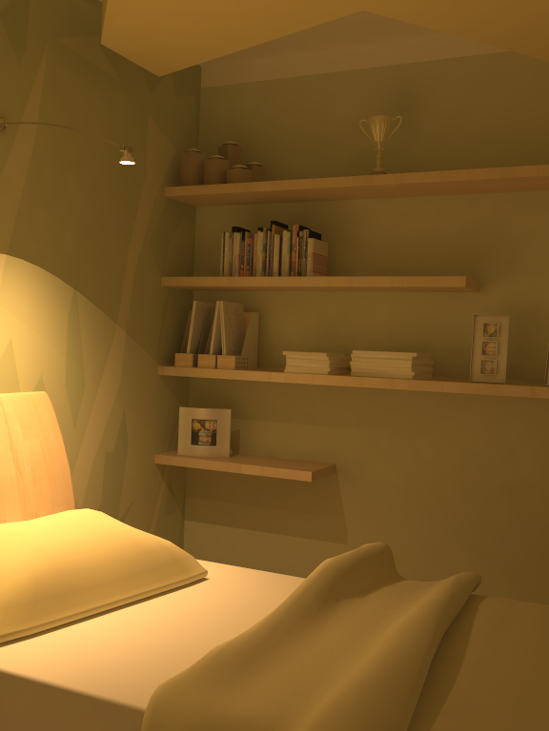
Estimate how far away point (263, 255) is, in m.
3.681
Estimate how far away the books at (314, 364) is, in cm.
360.8
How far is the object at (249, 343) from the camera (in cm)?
377.3
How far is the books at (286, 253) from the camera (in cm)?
365.3
